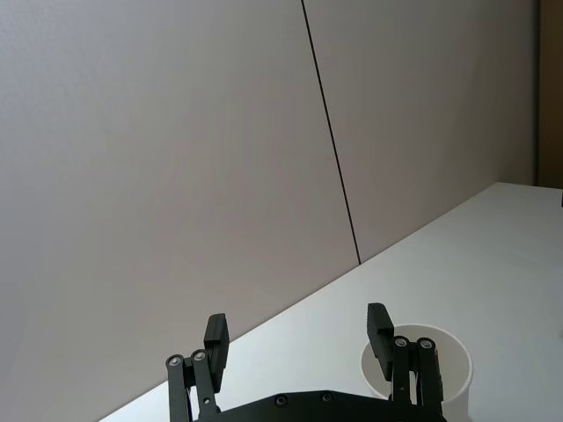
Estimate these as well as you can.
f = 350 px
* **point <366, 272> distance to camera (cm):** 61.0
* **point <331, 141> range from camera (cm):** 56.3
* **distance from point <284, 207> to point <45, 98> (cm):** 33.3
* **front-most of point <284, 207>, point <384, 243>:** point <284, 207>
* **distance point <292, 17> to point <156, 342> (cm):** 49.9
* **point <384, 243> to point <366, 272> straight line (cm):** 8.7
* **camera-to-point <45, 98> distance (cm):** 37.2
